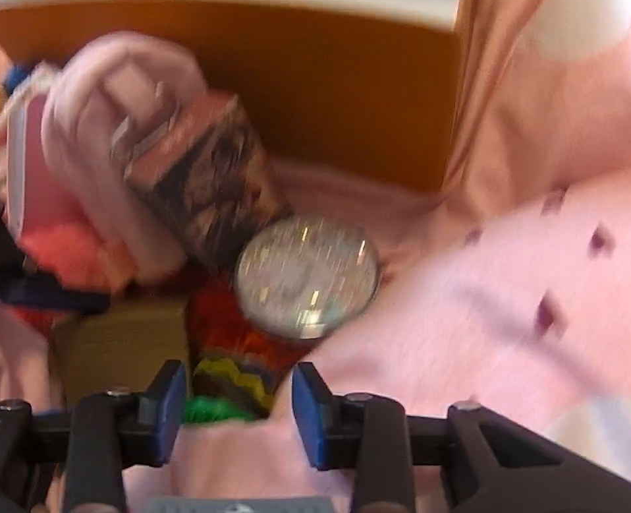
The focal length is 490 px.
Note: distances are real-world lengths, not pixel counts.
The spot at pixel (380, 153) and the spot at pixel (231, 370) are 13.2 cm apart.
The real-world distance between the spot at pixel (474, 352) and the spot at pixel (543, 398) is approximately 2.9 cm.
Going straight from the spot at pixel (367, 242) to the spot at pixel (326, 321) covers 5.3 cm.
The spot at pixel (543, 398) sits 12.9 cm from the camera.
